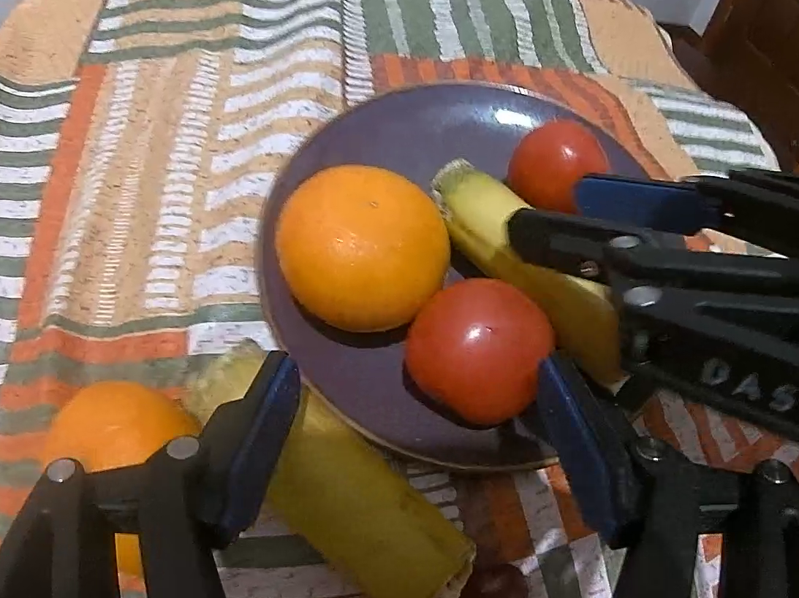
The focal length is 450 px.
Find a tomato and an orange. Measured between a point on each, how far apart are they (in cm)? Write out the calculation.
Tomato: pixel (477, 341), depth ≈ 13.3 cm
Orange: pixel (364, 249), depth ≈ 14.4 cm
Difference in the image plane ≈ 4.5 cm
Depth difference = 14.4 - 13.3 = 1.1 cm
Total distance = √(difference in the image plane² + depth difference²) = √(4.5² + 1.1²) = 4.6 cm
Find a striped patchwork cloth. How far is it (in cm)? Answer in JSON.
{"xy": [59, 229], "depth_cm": 17.9}
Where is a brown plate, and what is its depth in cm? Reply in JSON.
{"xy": [409, 133], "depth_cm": 22.2}
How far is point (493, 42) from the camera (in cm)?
30.4
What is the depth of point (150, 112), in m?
0.225
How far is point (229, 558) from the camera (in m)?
0.115
